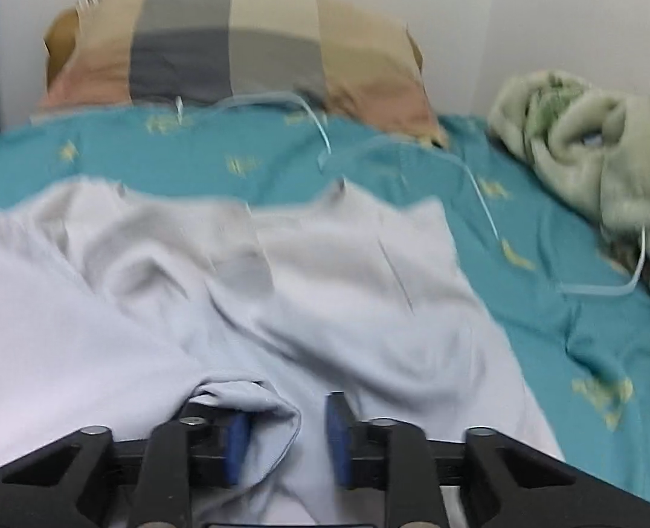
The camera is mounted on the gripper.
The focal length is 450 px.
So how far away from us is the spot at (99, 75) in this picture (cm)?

Approximately 63.4 centimeters

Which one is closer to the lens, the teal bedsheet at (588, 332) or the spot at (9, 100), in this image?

The teal bedsheet at (588, 332)

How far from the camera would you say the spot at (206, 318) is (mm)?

Approximately 178 millimeters

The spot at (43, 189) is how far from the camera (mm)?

Approximately 354 millimeters

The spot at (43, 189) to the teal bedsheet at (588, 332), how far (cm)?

Approximately 48.3 centimeters

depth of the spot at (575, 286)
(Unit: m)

Approximately 0.380 meters

